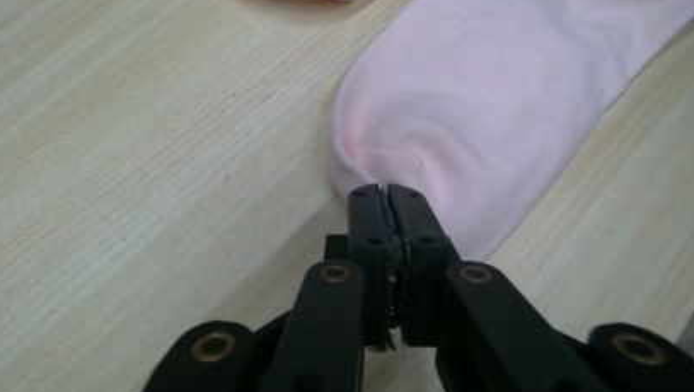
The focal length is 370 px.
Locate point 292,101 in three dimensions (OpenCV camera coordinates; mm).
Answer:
(-18, -31, 123)

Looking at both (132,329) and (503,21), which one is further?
(503,21)

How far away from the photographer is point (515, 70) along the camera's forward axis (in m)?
0.117

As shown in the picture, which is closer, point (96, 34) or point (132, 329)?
point (132, 329)

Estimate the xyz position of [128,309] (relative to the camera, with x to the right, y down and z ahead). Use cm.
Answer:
(-6.0, 3.1, 10.2)

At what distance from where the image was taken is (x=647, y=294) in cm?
11.2

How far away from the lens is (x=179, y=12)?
0.130 metres

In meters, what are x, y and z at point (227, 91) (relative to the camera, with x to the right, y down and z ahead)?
(-0.040, -0.035, 0.122)

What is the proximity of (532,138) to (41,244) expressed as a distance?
0.479 ft

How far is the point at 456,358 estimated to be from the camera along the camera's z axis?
0.219 feet

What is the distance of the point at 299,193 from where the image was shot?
0.114 m

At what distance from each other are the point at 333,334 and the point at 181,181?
0.083 m

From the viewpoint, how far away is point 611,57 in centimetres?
13.4

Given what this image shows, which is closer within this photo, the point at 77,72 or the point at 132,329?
the point at 132,329

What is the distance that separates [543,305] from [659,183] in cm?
6.2

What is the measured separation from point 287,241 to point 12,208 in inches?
3.16

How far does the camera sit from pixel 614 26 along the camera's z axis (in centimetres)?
13.8

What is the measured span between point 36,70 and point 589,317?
190 mm

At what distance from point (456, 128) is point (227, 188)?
0.071 m

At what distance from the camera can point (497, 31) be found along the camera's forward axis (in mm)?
122

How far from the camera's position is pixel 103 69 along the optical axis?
0.122 metres
